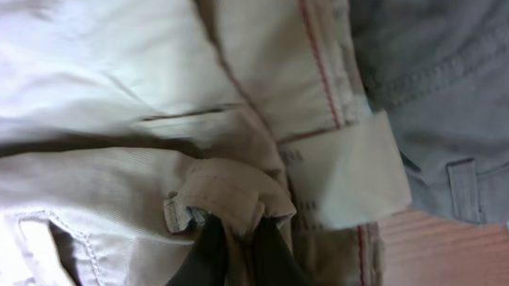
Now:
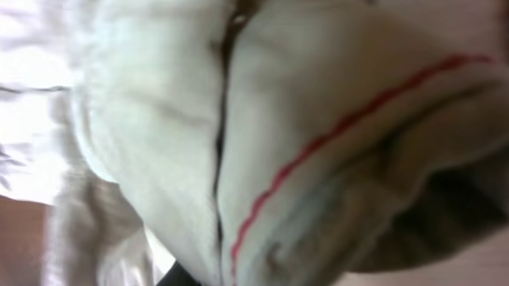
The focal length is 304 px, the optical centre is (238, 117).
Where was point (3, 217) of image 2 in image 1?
out of view
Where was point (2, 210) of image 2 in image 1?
out of view
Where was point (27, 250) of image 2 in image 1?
out of view
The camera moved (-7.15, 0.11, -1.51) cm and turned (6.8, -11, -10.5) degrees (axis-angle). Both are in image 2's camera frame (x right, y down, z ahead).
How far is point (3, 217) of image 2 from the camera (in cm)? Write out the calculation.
Match in image 1: out of view, so can't triangulate
Depth ≈ 41.9 cm
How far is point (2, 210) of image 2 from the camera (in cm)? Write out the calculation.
Match in image 1: out of view, so can't triangulate
Depth ≈ 41.2 cm
